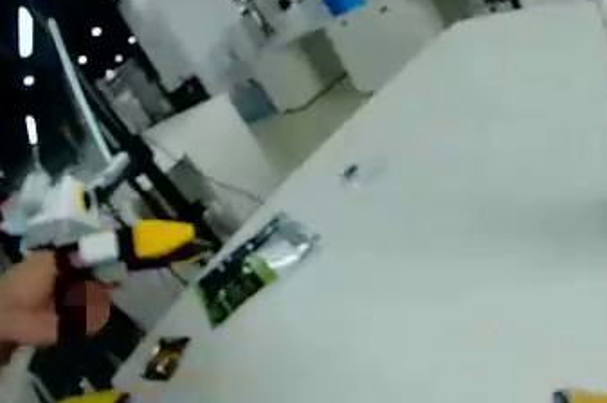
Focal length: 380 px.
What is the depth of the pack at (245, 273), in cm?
45.8
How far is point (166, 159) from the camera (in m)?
1.692
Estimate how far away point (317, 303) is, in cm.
33.7
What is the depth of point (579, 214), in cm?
26.4
